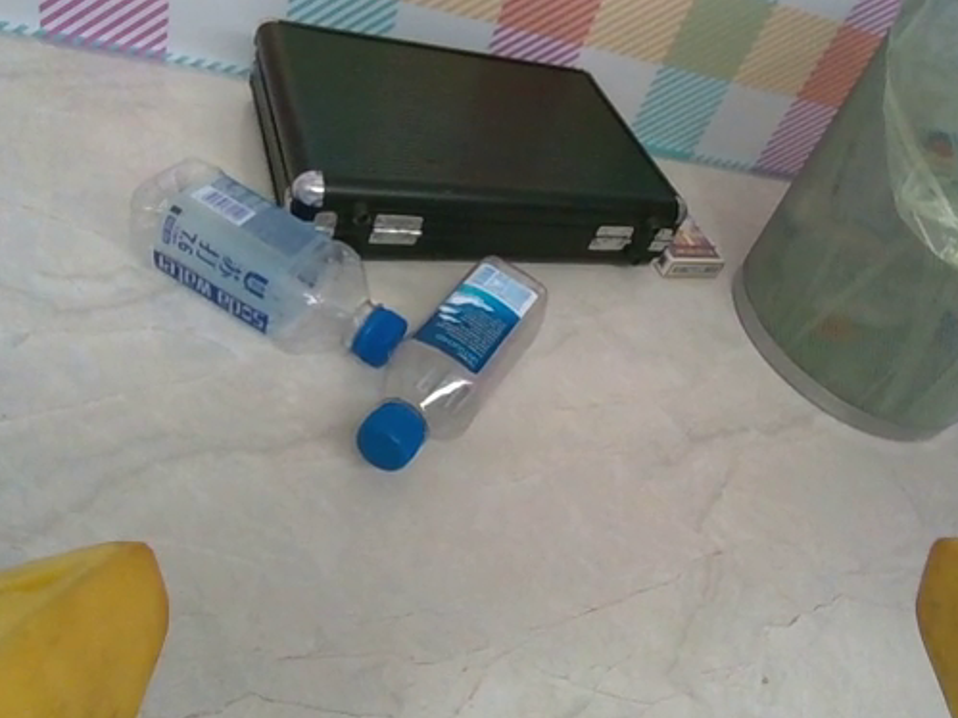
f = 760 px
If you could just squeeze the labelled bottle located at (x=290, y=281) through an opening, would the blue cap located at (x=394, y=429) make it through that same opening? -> yes
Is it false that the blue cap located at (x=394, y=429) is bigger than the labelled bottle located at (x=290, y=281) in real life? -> yes
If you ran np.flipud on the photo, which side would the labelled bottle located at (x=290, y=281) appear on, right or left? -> left
